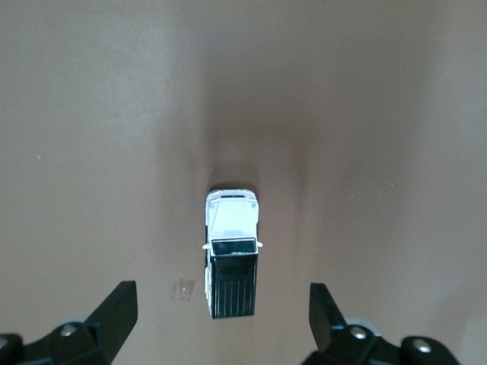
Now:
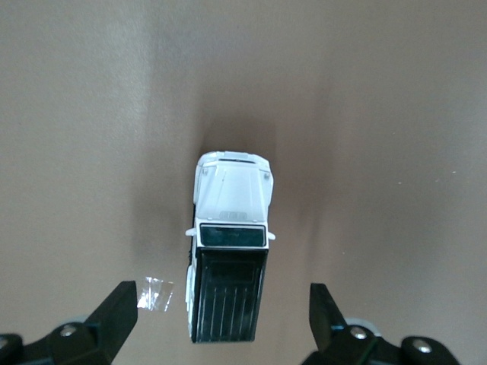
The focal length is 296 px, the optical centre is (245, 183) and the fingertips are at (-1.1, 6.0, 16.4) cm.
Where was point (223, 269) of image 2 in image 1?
[229, 269]
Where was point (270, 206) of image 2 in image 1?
[258, 223]
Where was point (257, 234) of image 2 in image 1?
[250, 244]
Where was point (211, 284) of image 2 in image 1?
[222, 279]
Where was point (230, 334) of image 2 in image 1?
[238, 312]
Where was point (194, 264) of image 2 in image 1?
[209, 266]
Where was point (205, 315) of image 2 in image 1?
[219, 300]
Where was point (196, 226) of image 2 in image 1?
[209, 242]
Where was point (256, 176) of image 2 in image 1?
[246, 205]
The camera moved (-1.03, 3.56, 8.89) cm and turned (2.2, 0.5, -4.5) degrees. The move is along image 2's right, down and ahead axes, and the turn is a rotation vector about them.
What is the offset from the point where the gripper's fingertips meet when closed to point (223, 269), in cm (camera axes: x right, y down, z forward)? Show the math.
Match in image 1: (229, 269)
Lens distortion: small
Corrected for the turn = (229, 269) rotated by (-2.2, -0.5, 4.5) degrees = (219, 280)
Disparity in y = 280 - 269 = 11 px
Pixels from centre = 280 - 183 = 97 px
Depth = (focal length × move down - pixels from centre × move ahead) / disparity = (296 × 3.56 - 97 × 8.89) / 11 = (1053.76 - 862.33) / 11 = 191.43 / 11 = 17.4 cm
Right of the camera = (x - centre x) × depth / focal length = (223 - 245) × 17.4 / 296 = -1.3 cm
Down from the camera = (y - centre y) × depth / focal length = (269 - 183) × 17.4 / 296 = 5.1 cm
From the fingertips = (right, down, depth) - fingertips = (-1.3, 5.1, 17.4) - (-1.1, 6.0, 16.4) = (-0.2, -0.9, 1.0) cm
Between the fingers? maybe
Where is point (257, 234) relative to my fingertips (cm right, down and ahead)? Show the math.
Match in image 1: (250, 244)
Lens distortion: small
Corrected for the turn = (250, 244) rotated by (-2.2, -0.5, 4.5) degrees = (242, 256)
Disparity in y = 256 - 234 = 22 px
Pixels from centre = 256 - 183 = 73 px
Depth = (focal length × move down - pixels from centre × move ahead) / disparity = (296 × 3.56 - 73 × 8.89) / 22 = (1053.76 - 648.97) / 22 = 404.79 / 22 = 18.4 cm
Right of the camera = (x - centre x) × depth / focal length = (257 - 245) × 18.4 / 296 = 0.7 cm
Down from the camera = (y - centre y) × depth / focal length = (234 - 183) × 18.4 / 296 = 3.2 cm
From the fingertips = (right, down, depth) - fingertips = (0.7, 3.2, 18.4) - (-1.1, 6.0, 16.4) = (1.8, -2.8, 2.0) cm
Between the fingers? no
